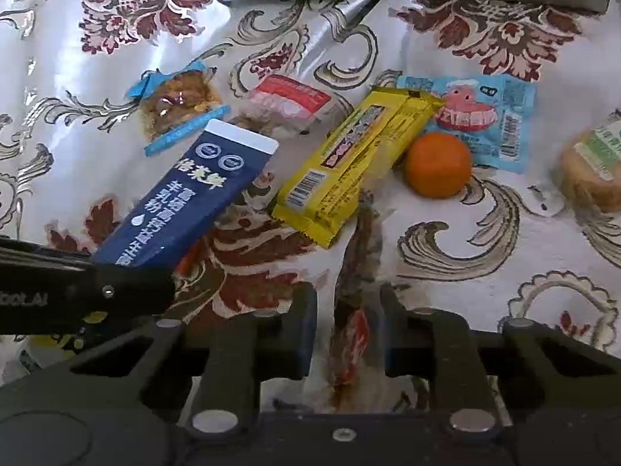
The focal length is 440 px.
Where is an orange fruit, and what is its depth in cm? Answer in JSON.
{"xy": [439, 161], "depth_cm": 23.0}
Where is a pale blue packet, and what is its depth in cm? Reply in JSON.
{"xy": [488, 111], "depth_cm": 25.7}
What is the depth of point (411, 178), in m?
0.237
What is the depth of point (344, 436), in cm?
5.2
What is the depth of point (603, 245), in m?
0.180
